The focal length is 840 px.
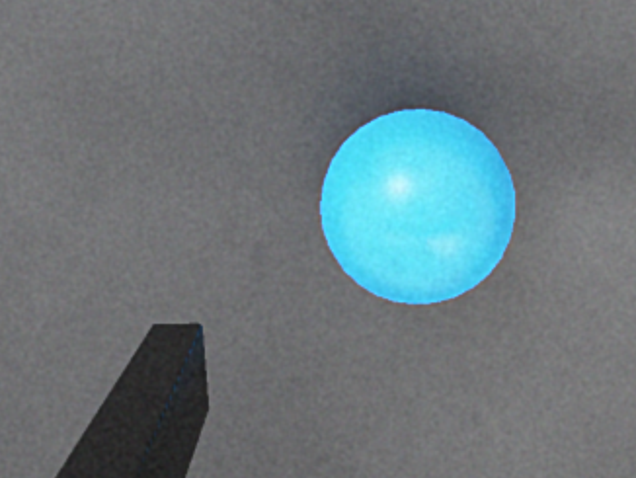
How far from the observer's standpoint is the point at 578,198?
0.22 metres

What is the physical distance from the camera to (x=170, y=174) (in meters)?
0.23

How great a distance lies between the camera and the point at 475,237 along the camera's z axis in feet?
0.60

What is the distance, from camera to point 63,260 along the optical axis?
240 millimetres

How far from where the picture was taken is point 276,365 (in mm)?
247

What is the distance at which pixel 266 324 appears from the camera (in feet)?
0.80

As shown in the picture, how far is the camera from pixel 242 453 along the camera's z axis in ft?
0.85

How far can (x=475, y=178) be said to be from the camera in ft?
0.60
